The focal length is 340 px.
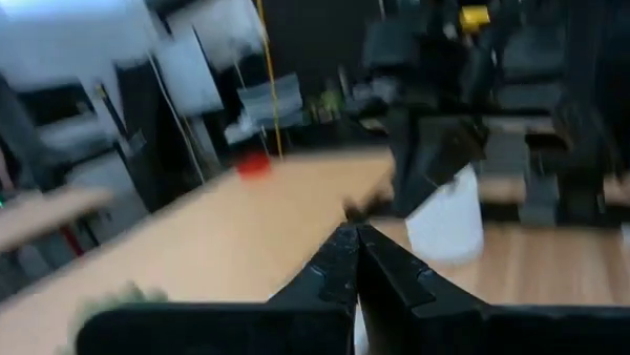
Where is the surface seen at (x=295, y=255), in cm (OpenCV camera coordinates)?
(-3.8, 15.3, 66.1)

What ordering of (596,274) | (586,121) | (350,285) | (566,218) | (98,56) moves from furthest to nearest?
(98,56) > (566,218) > (596,274) > (586,121) > (350,285)

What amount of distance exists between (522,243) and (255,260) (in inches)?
18.77

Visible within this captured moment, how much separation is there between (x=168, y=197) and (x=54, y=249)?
4.660ft

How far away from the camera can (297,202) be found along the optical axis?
90.6cm

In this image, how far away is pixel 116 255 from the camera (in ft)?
3.08

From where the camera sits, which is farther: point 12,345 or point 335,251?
point 12,345

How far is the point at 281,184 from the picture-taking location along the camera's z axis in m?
1.07

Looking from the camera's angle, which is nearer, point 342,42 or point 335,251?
point 335,251

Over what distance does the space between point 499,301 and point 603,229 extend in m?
0.21

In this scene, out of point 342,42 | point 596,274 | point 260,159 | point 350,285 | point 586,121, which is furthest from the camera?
point 342,42

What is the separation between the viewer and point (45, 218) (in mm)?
1814

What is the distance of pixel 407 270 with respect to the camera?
0.07 m

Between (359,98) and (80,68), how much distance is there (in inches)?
146.53

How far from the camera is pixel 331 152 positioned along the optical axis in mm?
1224

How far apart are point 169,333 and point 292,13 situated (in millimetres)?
2307

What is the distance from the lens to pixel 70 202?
2021mm

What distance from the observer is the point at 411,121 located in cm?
25.3

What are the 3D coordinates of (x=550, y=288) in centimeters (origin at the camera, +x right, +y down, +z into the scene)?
(29.2, 13.7, 40.9)

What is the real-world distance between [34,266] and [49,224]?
120.6 cm

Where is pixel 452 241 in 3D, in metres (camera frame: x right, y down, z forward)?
(0.206, 0.096, 0.504)

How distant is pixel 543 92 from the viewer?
0.19 meters

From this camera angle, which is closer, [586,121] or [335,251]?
[335,251]
